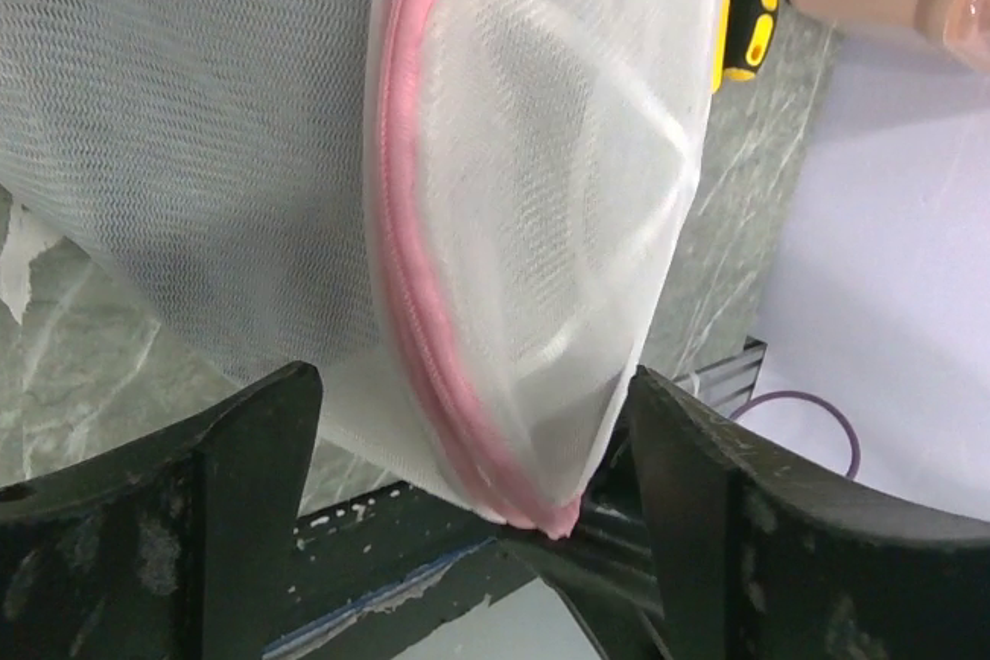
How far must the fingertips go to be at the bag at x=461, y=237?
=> 45mm
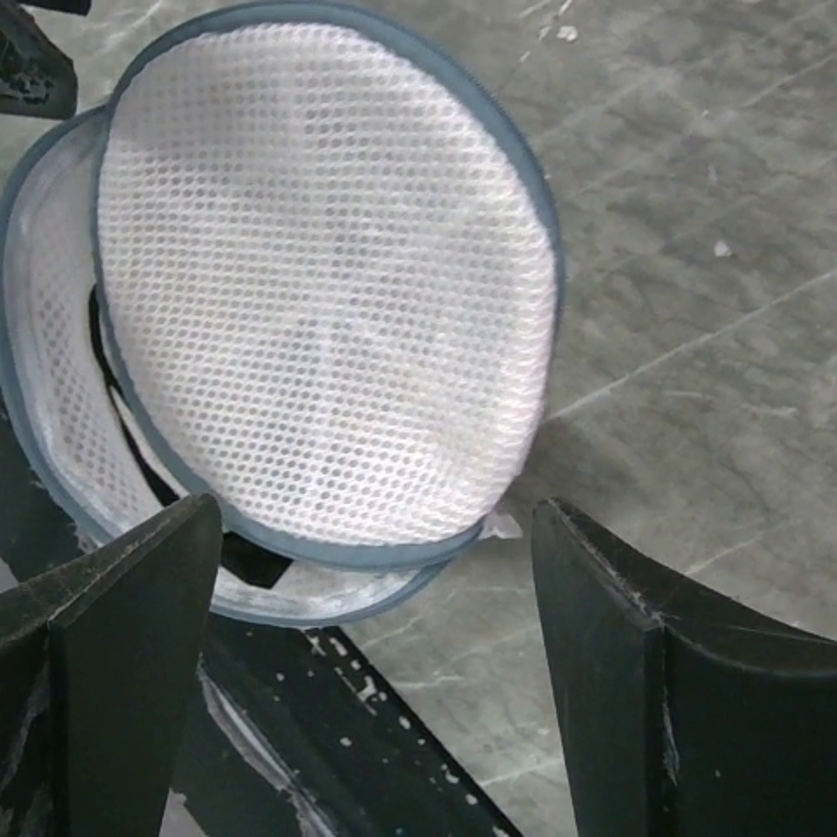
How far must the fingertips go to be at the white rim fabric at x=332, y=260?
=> 101mm
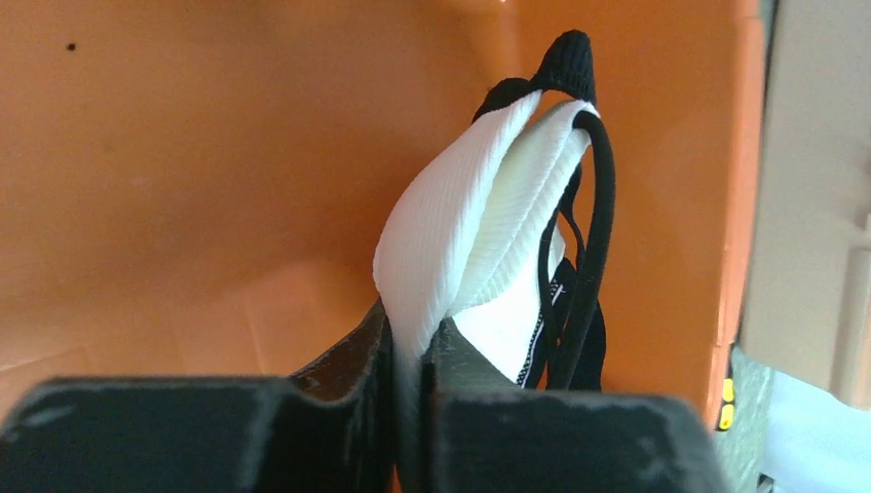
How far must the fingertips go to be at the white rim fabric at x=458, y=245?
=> 46mm
